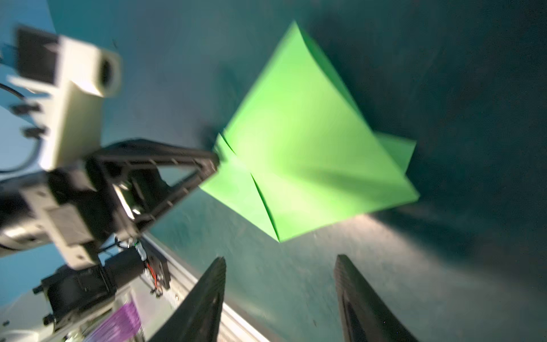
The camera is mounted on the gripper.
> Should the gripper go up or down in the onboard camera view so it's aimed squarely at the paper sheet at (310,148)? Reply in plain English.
Move the hand up.
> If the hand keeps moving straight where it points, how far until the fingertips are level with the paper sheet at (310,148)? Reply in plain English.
Roughly 0.045 meters.
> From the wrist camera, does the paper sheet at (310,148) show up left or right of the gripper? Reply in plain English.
Looks like right.
